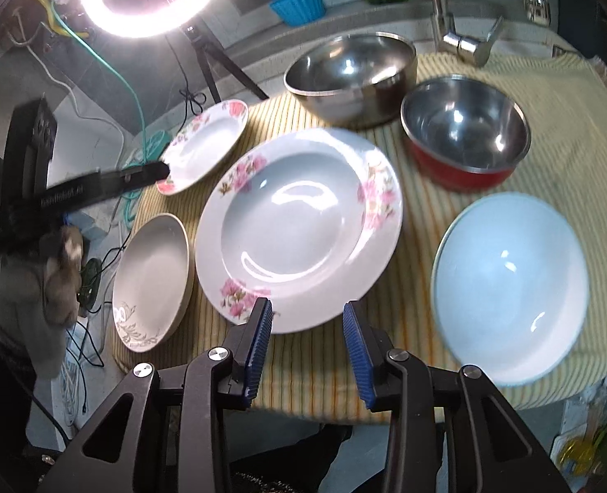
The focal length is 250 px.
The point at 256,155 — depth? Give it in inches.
10.6
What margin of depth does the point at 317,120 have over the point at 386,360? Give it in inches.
8.0
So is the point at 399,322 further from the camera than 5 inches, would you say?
Yep.
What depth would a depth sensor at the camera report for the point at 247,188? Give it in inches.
10.5
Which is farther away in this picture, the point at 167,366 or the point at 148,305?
point at 148,305
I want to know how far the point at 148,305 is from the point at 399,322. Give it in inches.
12.3
